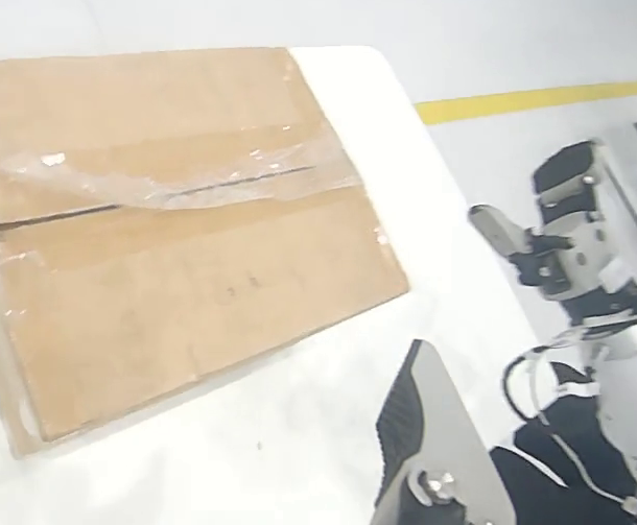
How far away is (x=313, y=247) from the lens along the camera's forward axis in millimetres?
377

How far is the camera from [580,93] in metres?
3.191

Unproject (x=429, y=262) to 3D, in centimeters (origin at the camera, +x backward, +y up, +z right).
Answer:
(-73.9, -0.2, 14.5)

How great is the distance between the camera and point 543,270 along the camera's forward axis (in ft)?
1.508

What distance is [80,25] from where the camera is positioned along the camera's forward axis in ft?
4.342

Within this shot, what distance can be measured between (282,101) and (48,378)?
11.27 inches

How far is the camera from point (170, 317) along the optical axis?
0.287 meters

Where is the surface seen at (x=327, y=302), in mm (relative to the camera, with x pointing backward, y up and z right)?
(-366, -28, 6)

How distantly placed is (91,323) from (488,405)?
22.57 inches

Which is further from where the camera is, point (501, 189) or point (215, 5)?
point (501, 189)

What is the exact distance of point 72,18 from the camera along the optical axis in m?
1.317

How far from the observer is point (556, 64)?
3.168 metres

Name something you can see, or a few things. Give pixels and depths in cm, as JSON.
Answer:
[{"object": "box", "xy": [155, 236], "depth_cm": 30.1}]

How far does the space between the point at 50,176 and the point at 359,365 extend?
410 mm

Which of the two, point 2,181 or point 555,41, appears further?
point 555,41

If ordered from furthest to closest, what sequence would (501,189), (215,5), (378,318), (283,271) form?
(501,189) > (215,5) > (378,318) > (283,271)

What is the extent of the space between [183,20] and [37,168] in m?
1.503

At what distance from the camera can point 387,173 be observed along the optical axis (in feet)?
2.508
